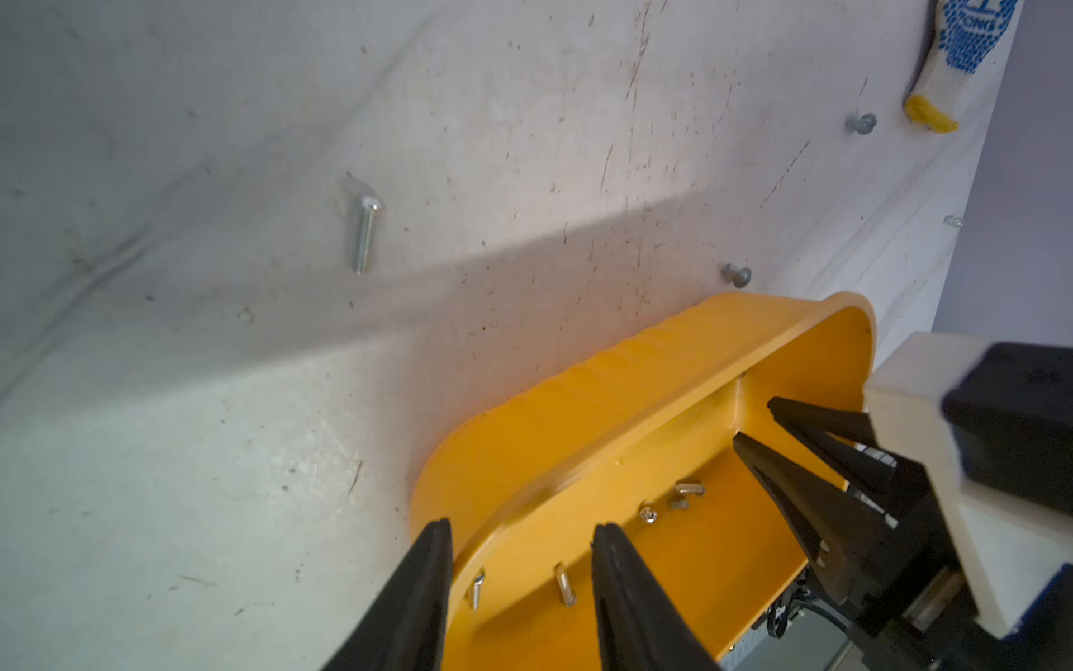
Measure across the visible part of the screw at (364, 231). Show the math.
True span ~ 2.3 cm
Opposite edges: (354, 269), (374, 197)
Span in the image = sqrt((374 - 354)**2 + (269 - 197)**2) = 75 px
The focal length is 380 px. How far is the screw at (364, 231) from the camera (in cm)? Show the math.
Depth = focal length * true span / span in the image = 380 * 2.3 / 75 = 11.7 cm
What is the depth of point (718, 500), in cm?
24.9
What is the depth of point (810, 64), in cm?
21.2
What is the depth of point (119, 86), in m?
0.089
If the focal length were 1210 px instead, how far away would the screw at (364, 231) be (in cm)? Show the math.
Depth = focal length * true span / span in the image = 1210 * 2.3 / 75 = 37.1 cm
